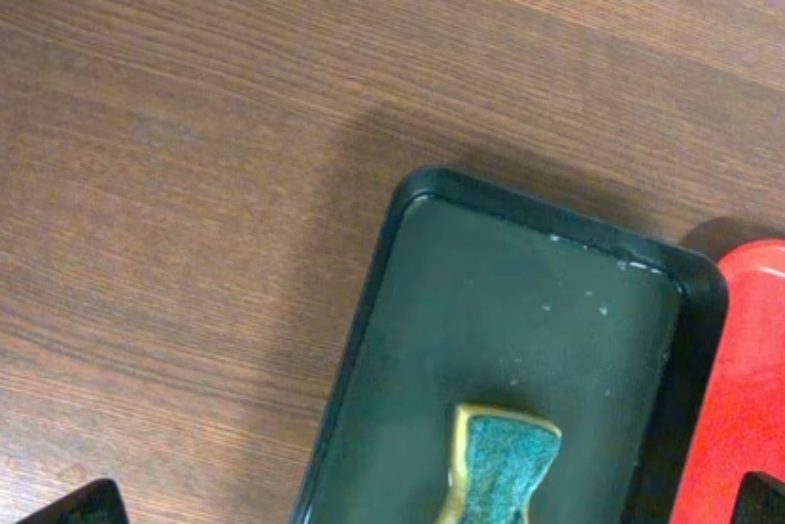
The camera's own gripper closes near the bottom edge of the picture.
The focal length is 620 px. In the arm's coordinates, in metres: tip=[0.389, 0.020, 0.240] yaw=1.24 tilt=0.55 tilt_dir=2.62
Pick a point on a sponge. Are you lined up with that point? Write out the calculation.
Sponge: pixel (505, 441)
Going straight down, the gripper lands at: (382, 390)
Offset right in the image ≈ 0.063 m
Offset up in the image ≈ -0.024 m
Image right, in the arm's axes = (cos(yaw), sin(yaw)) = (cos(1.24), sin(1.24)) = (0.325, 0.946)
Image up, in the arm's axes = (-sin(yaw), cos(yaw)) = (-0.946, 0.325)
Move = offset right × image right + offset up × image up = 0.063 × (0.325, 0.946) + (-0.024) × (-0.946, 0.325) = (0.043, 0.052) m
New position = tip + move = (0.389, 0.020) + (0.043, 0.052) = (0.432, 0.072) m
Length of the move = √(0.043² + 0.052²) = 0.067 m
Lined up (within 0.02 m)? 0.067 ≥ 0.02, so no
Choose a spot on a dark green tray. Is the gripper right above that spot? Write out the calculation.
Dark green tray: pixel (540, 313)
Going straight down, the gripper lands at: (382, 390)
Offset right in the image ≈ 0.088 m
Offset up in the image ≈ 0.044 m
Image right, in the arm's axes = (cos(yaw), sin(yaw)) = (cos(1.24), sin(1.24)) = (0.325, 0.946)
Image up, in the arm's axes = (-sin(yaw), cos(yaw)) = (-0.946, 0.325)
Move = offset right × image right + offset up × image up = 0.088 × (0.325, 0.946) + 0.044 × (-0.946, 0.325) = (-0.013, 0.098) m
New position = tip + move = (0.389, 0.020) + (-0.013, 0.098) = (0.376, 0.118) m
Length of the move = √((-0.013)² + 0.098²) = 0.099 m
Lined up (within 0.02 m)? 0.099 ≥ 0.02, so no
